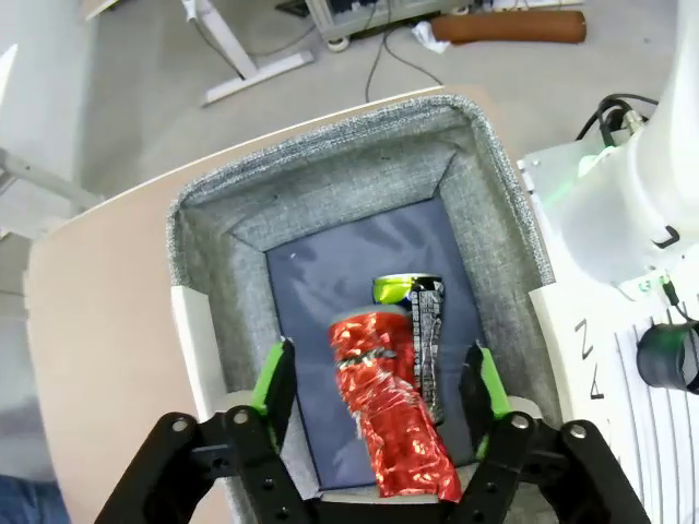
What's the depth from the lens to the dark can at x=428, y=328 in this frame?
approximately 265 millimeters
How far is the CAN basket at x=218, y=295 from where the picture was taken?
approximately 296 millimeters
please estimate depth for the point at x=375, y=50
approximately 1302 millimeters
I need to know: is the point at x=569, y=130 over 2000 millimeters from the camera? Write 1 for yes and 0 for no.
0
